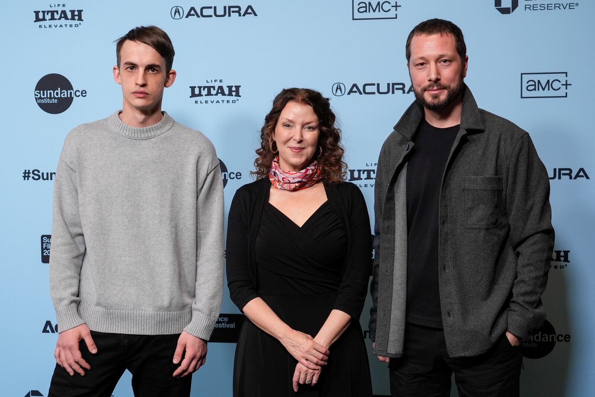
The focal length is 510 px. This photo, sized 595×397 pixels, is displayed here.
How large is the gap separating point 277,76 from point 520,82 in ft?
3.97

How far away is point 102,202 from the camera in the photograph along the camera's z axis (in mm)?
1620

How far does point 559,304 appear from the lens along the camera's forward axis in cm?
249

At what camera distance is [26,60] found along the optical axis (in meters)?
2.78

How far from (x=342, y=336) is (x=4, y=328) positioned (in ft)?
6.97

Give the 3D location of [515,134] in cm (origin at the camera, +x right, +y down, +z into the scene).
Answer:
(68, -20, 158)

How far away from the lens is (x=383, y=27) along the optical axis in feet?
8.40

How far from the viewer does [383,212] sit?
1726 mm

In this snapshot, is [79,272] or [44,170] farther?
[44,170]

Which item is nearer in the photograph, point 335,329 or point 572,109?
point 335,329

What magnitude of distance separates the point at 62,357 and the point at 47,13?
6.54 ft

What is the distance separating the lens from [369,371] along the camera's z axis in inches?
65.9

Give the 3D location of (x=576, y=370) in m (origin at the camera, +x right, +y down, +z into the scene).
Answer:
(1.37, 0.85, 2.50)

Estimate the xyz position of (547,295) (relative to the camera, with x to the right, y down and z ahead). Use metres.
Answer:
(1.23, 0.48, 2.50)

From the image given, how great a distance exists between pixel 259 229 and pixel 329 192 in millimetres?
273

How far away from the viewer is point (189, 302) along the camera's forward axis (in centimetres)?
169

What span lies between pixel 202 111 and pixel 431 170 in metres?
1.43

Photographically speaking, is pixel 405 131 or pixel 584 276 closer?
pixel 405 131

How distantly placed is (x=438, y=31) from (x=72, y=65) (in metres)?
2.02

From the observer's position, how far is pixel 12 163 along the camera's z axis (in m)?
2.79

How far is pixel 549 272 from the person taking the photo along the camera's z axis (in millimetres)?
2506
